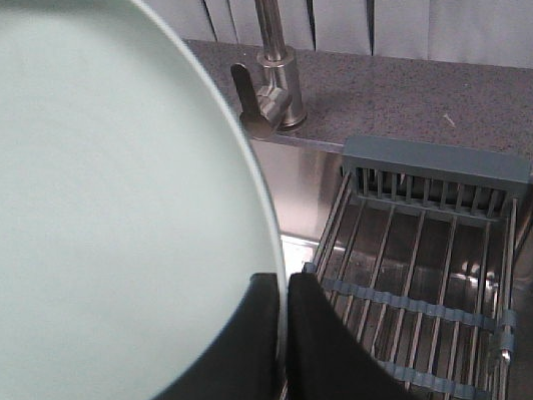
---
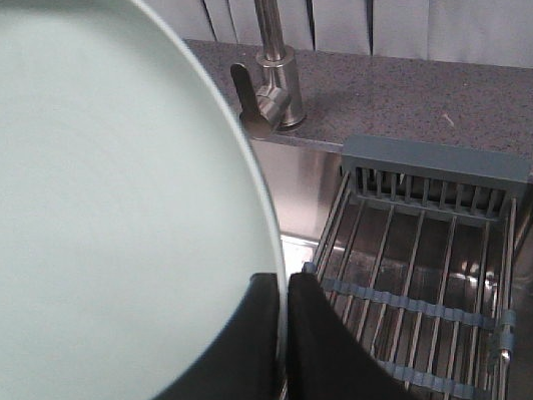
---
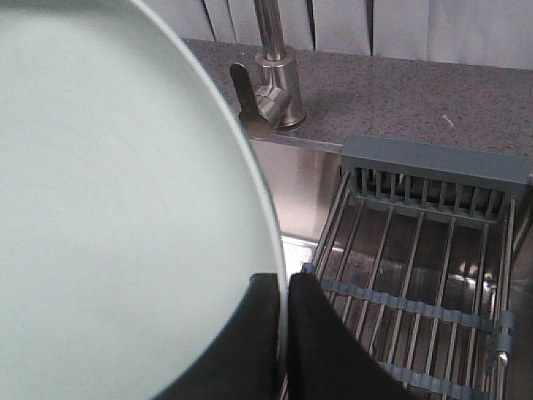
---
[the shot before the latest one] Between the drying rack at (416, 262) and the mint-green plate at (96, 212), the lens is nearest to the mint-green plate.
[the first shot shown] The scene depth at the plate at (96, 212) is 16.0 cm.
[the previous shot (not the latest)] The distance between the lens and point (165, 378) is 16.0 cm.
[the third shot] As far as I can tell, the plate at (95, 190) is 16.2 cm from the camera.
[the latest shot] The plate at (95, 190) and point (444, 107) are 50.1 cm apart.
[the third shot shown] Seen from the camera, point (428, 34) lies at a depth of 61.3 cm.
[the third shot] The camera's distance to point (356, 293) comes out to 51.1 cm.
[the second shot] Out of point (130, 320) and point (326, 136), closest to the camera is point (130, 320).
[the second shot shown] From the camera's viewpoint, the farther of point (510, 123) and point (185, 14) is point (185, 14).
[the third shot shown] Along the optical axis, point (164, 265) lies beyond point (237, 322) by 6.6 cm.
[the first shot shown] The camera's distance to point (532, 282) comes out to 43.3 cm.
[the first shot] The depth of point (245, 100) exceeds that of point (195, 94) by 37.9 cm.
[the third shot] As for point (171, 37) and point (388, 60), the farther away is point (388, 60).
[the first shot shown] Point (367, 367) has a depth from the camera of 7.8 cm.
